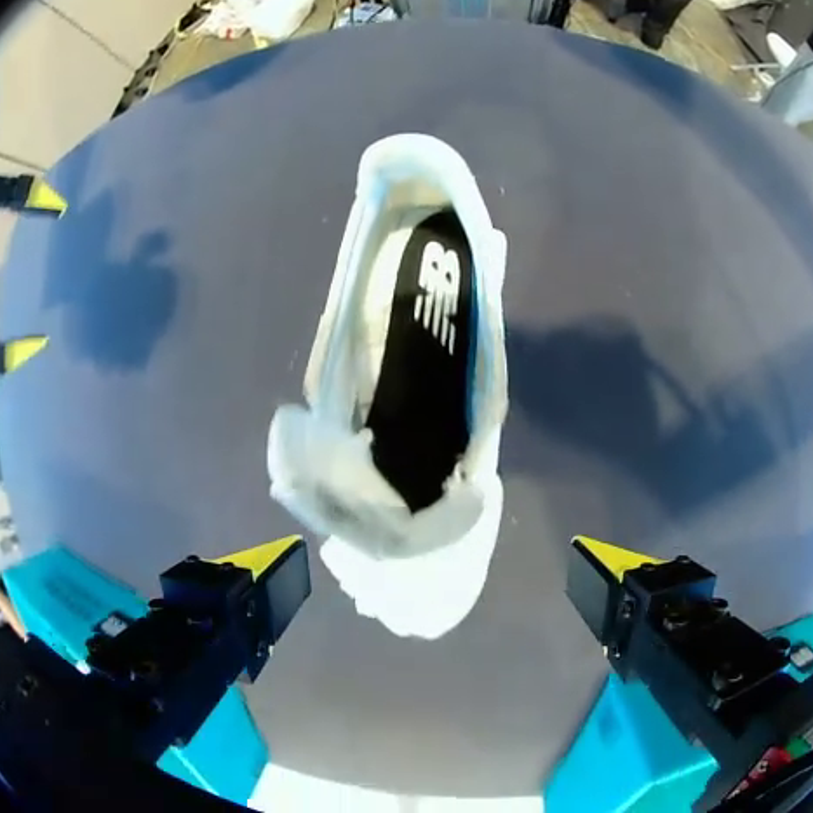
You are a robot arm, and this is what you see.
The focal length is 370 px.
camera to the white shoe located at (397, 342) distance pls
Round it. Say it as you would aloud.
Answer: Twenty centimetres.
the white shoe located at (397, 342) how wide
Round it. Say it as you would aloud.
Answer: Eight centimetres.
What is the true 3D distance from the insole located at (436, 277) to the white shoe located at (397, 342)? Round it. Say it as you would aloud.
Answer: Four centimetres.
